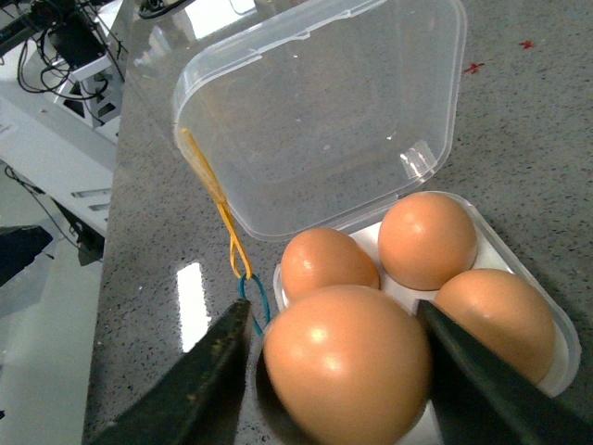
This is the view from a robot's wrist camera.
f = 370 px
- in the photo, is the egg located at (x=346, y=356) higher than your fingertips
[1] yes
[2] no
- [2] no
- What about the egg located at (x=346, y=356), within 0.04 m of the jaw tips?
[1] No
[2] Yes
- [2] Yes
